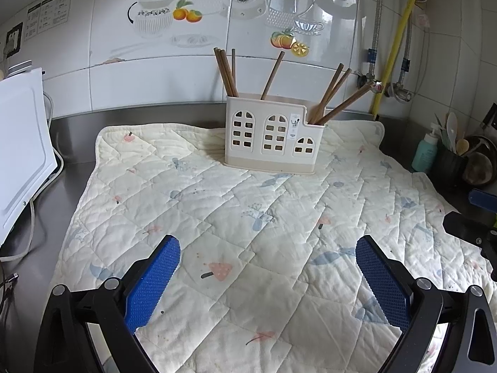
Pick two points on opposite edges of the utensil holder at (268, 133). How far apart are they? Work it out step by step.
True span ≈ 18.6 cm
Edges: (226, 129), (321, 138)
Span in the image = √((321 - 226)² + (138 - 129)²) = 95 px
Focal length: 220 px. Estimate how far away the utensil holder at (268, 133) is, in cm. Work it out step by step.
Distance from the camera = focal length × true span / span in the image = 220 × 18.6 / 95 = 43.1 cm
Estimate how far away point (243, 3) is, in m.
0.369
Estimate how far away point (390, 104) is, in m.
0.614
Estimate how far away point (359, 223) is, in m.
0.329
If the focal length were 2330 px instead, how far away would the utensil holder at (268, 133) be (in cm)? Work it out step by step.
Distance from the camera = focal length × true span / span in the image = 2330 × 18.6 / 95 = 456.2 cm
